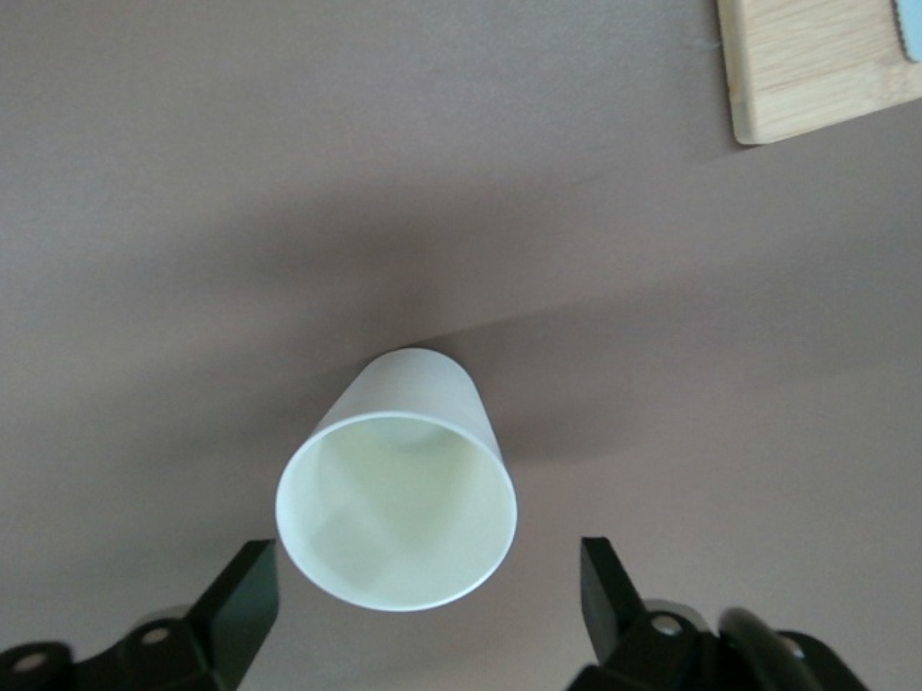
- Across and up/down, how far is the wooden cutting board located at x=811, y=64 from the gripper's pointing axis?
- 13.1 cm to the right and 15.4 cm up.
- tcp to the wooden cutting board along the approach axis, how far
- About 4.3 cm.
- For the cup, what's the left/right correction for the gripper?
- 1.7 cm to the left.
